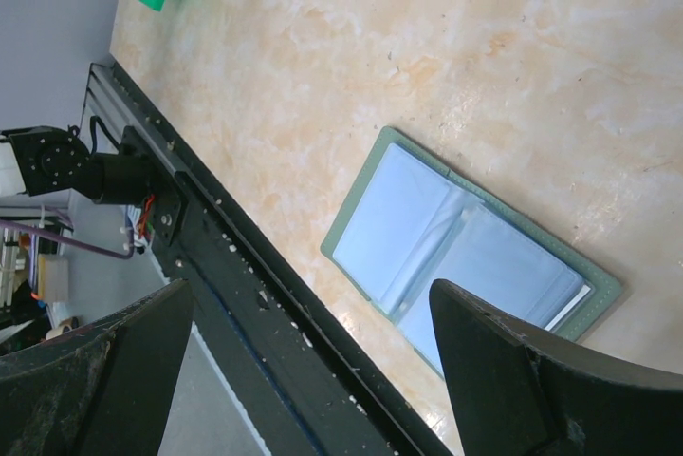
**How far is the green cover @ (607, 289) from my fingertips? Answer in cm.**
14.0

